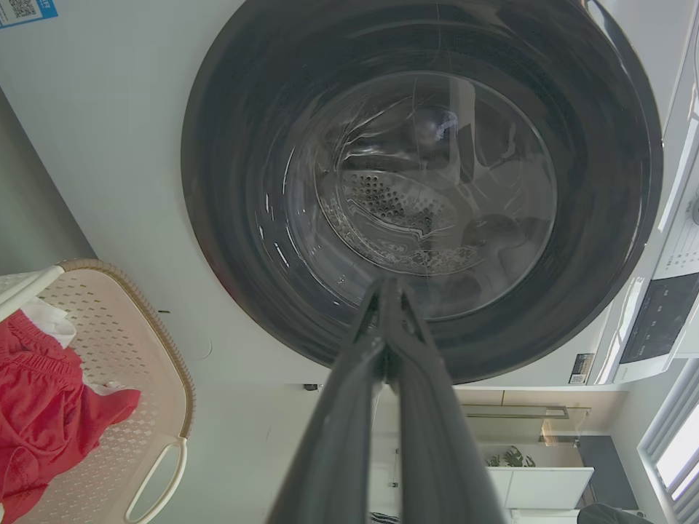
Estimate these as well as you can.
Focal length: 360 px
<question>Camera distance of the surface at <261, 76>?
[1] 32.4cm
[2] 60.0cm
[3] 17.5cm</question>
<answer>1</answer>
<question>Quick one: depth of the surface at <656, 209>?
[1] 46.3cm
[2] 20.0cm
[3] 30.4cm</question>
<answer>3</answer>
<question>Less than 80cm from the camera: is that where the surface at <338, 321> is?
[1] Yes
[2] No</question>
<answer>1</answer>
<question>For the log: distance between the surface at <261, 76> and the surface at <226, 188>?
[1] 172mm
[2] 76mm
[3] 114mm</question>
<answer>3</answer>
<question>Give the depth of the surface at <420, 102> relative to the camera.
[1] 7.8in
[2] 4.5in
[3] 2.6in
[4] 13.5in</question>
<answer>4</answer>
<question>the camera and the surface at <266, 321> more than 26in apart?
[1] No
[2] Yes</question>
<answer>1</answer>
